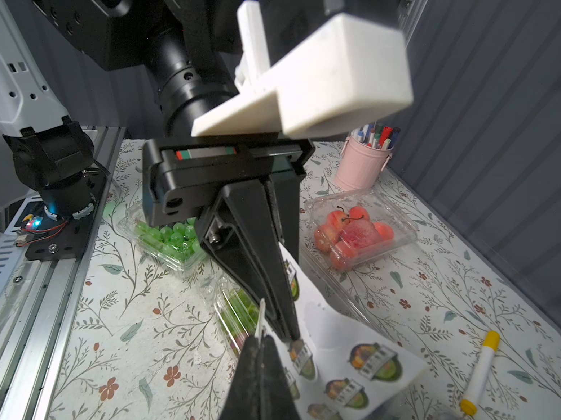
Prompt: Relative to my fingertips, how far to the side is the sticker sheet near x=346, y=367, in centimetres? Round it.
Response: right by 3 cm

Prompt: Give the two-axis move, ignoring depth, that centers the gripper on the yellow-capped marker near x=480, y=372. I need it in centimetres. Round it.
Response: right by 28 cm, down by 23 cm

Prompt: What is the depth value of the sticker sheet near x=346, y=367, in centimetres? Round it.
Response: roughly 10 cm

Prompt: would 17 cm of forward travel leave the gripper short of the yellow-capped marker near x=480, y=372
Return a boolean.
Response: false

